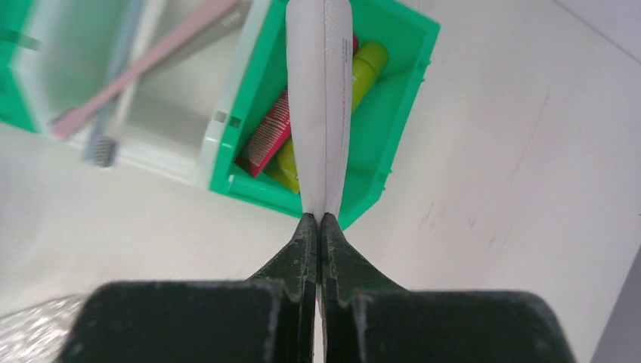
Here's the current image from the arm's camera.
Between the surface at x=75, y=168 and the surface at x=521, y=125, the greater distance from the camera belongs to the surface at x=521, y=125.
Measured from the camera, the closer of the surface at x=382, y=150 and the surface at x=551, y=88 is the surface at x=382, y=150.
From the look of it, the surface at x=135, y=275 is 0.282 meters from the camera.
From the surface at x=382, y=150 to the surface at x=135, y=275 it is 0.236 meters.
Along the camera's viewing axis, the surface at x=230, y=201 is 0.295 meters out.
The estimated depth of the surface at x=163, y=90 from the camera is 0.267 meters.
